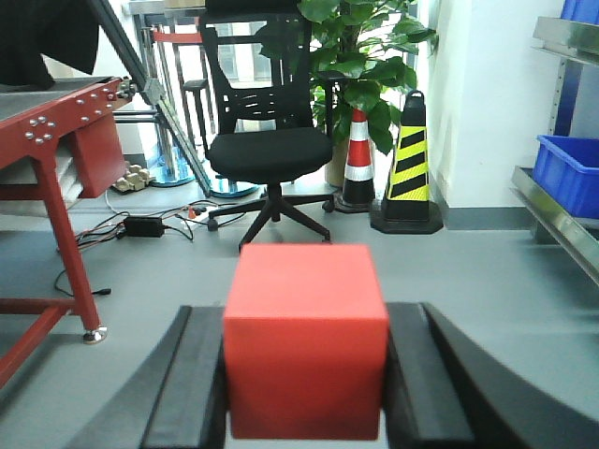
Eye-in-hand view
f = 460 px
At what distance from the camera does the yellow-and-black striped cone located at (409, 164) appear, in m? Roughly is fine.
Answer:
In camera coordinates, the yellow-and-black striped cone located at (409, 164) has a depth of 2.1 m.
At what distance from the camera does the grey floor located at (487, 271) appear, in m? Roughly is fine.
Answer:
In camera coordinates, the grey floor located at (487, 271) has a depth of 1.8 m.
At what distance from the camera does the block located at (306, 347) appear, in m? Roughly is fine.
Answer:
In camera coordinates, the block located at (306, 347) has a depth of 0.1 m.
At what distance from the camera does the black office chair located at (270, 151) appear, in m? Roughly is fine.
Answer:
In camera coordinates, the black office chair located at (270, 151) has a depth of 1.9 m.
At what distance from the camera does the blue bin located at (570, 164) appear, in m? Roughly is fine.
Answer:
In camera coordinates, the blue bin located at (570, 164) has a depth of 1.4 m.
